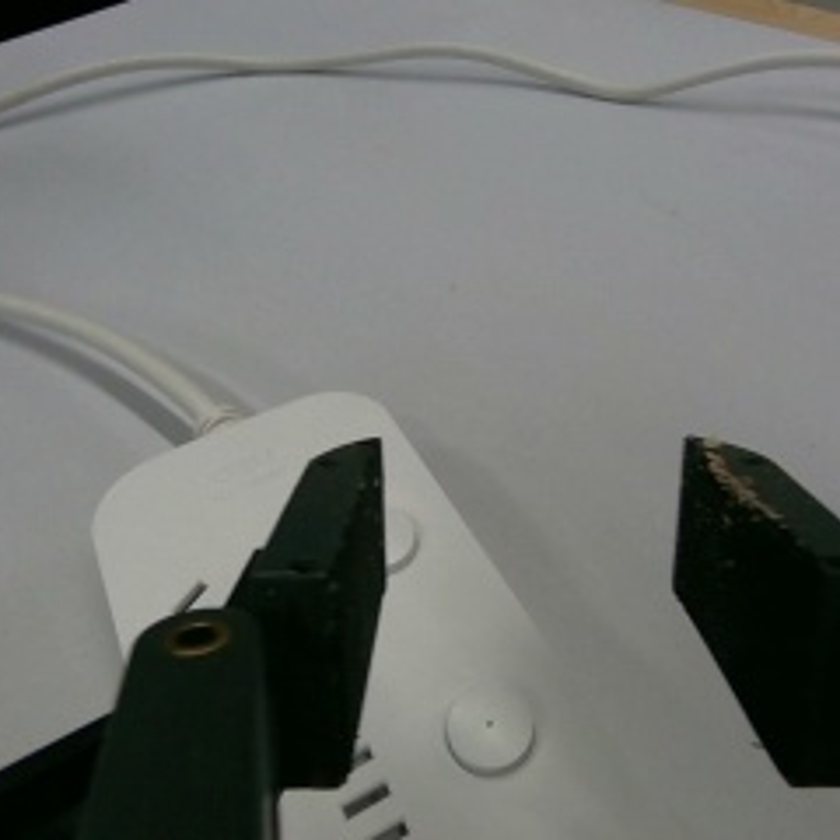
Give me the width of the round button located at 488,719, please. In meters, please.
Looks like 0.014 metres.
